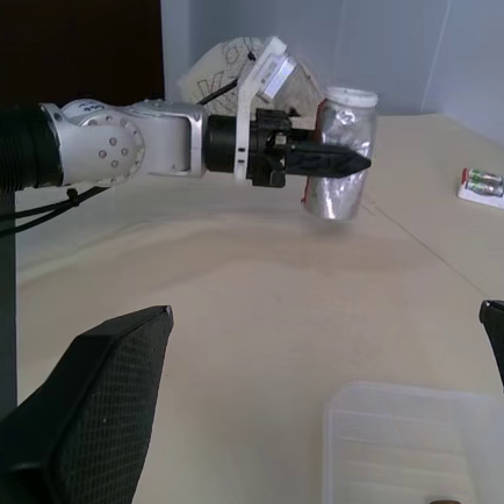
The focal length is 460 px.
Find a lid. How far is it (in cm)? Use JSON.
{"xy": [353, 98], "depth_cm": 37.8}
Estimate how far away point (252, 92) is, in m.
0.353
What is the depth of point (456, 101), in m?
0.931
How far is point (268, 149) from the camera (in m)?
0.375
